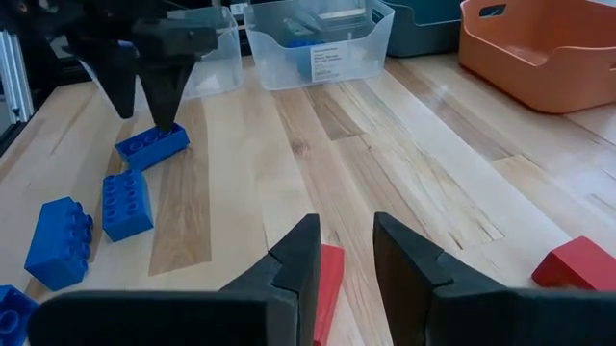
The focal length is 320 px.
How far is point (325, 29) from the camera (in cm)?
53.2
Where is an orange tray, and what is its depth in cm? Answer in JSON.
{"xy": [540, 48], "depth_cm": 46.1}
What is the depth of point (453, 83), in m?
0.42
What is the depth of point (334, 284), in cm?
18.9
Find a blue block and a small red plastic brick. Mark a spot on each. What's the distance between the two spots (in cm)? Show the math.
Blue block: at (59, 254), depth ~ 21.0 cm
Small red plastic brick: at (578, 265), depth ~ 18.3 cm
Offset in the image plane ~ 32.8 cm
Depth offset = 21.0 - 18.3 = 2.7 cm
Distance = sqrt(offset in the image plane**2 + depth offset**2) = sqrt(32.8**2 + 2.7**2) = 32.9 cm
